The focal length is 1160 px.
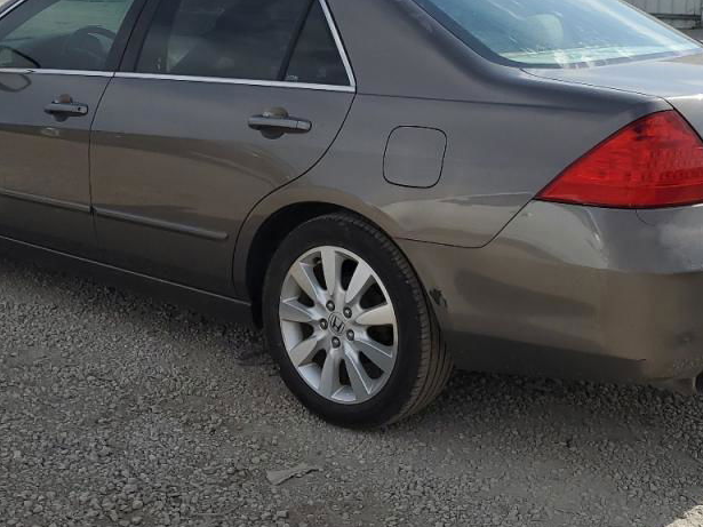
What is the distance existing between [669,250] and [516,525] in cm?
87

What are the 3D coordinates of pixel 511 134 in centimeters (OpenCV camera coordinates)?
(45, -37, 325)

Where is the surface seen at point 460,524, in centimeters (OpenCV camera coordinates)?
(30, 72, 327)

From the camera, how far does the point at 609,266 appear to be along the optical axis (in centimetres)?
311

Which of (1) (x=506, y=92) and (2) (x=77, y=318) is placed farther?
(2) (x=77, y=318)

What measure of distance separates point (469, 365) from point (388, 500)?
461 millimetres

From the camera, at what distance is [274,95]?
385cm

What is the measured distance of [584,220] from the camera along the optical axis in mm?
3133

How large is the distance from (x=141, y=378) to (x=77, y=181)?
32.8 inches

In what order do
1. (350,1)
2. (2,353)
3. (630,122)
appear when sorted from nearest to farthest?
(630,122), (350,1), (2,353)

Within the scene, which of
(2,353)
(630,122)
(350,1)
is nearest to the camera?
(630,122)

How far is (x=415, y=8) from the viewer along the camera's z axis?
12.0ft

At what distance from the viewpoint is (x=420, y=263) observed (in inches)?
135

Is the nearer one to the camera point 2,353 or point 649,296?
point 649,296

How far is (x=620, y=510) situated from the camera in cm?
333

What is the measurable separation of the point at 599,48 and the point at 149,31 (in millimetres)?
1704

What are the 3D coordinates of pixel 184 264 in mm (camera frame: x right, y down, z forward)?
(-597, 1, 4194)

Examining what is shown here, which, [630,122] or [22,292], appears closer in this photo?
[630,122]

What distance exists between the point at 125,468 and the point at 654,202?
177 cm

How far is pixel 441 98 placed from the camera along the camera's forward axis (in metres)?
3.42

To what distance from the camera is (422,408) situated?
370 centimetres

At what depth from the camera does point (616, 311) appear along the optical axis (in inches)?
124

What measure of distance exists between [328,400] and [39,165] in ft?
5.62
